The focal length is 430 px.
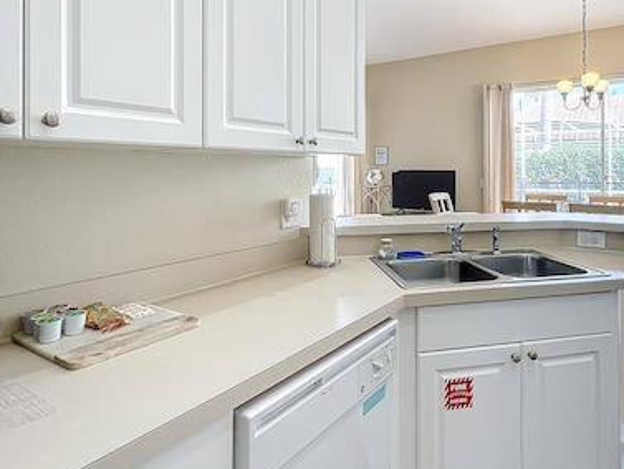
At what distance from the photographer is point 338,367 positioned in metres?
1.10

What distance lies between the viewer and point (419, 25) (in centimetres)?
467

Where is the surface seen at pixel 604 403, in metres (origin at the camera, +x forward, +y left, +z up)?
(1.50, -1.04, -0.59)

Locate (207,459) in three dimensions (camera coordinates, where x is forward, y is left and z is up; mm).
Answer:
(860, 172, -385)

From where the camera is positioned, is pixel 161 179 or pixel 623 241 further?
pixel 623 241

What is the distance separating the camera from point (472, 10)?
4.14 metres

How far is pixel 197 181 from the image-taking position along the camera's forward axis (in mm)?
1487

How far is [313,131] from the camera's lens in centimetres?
149

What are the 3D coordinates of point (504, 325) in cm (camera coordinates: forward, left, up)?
(140, -64, -29)

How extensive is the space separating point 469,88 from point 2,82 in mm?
5728

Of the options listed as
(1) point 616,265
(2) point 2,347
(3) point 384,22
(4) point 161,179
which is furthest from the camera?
(3) point 384,22

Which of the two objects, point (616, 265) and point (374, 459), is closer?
point (374, 459)

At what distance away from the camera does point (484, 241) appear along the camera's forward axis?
2.02m

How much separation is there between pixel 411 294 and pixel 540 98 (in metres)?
4.92

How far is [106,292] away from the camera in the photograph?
4.28 feet

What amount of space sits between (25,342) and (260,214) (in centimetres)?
81

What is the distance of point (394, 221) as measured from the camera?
2063 millimetres

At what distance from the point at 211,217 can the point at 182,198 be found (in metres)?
0.13

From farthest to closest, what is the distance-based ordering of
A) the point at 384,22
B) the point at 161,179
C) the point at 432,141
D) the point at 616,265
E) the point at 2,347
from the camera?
the point at 432,141, the point at 384,22, the point at 616,265, the point at 161,179, the point at 2,347

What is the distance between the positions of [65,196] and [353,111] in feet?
3.24

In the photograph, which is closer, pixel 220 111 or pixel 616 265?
pixel 220 111

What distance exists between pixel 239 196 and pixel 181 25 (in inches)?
26.6

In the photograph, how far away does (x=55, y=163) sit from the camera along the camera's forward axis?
1.18m
